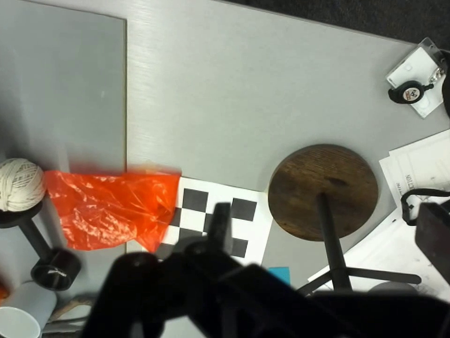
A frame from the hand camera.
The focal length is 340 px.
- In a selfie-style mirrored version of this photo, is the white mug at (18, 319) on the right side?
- Yes.
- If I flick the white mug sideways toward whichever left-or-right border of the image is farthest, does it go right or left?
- Right.
